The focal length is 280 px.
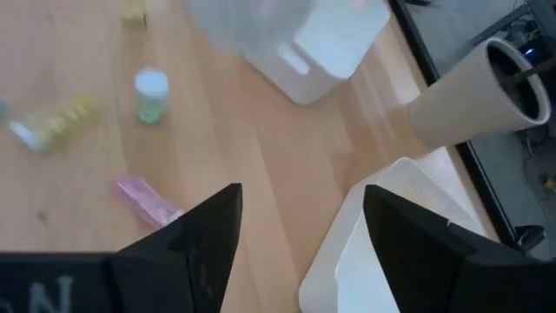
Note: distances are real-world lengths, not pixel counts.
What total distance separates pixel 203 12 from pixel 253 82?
0.113 metres

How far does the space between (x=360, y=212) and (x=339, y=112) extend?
6.90 inches

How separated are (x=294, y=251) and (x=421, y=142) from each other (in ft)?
0.986

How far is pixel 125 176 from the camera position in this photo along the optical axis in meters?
0.260

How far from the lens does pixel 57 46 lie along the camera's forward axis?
0.905 feet

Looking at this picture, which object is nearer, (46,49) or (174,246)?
(174,246)

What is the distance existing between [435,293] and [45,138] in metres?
0.301

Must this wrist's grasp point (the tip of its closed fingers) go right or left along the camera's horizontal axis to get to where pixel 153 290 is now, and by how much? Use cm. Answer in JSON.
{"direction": "left", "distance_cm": 3.1}

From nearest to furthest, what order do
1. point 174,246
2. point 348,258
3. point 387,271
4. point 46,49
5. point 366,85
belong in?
point 174,246
point 387,271
point 46,49
point 348,258
point 366,85

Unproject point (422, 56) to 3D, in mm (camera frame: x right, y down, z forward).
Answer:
(290, -201, 561)

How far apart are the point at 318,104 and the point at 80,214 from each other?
12.17 inches

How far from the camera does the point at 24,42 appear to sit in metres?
0.264

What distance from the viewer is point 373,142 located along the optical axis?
0.431 meters

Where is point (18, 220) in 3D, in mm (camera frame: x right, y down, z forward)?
(-201, 49, 217)

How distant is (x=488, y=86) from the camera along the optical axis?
1.155ft

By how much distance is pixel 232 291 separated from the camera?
266 millimetres

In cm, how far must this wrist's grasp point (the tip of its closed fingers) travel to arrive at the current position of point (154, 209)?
18.5

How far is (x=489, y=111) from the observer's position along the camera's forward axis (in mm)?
361

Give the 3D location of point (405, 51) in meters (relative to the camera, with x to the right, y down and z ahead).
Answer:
(0.259, -0.215, 0.571)

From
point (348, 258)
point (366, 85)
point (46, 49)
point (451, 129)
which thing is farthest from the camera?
point (366, 85)

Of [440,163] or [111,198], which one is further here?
[440,163]

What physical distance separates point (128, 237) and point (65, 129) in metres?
0.114

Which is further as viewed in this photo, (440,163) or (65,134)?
(440,163)

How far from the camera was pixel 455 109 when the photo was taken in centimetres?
39.5

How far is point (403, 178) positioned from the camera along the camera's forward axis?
0.327m

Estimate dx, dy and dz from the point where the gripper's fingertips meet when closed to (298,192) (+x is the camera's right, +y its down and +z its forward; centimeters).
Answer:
(1.4, 2.4, 22.9)

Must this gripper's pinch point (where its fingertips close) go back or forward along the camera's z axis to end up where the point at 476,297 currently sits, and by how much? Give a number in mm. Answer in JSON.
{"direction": "back", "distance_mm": 51}
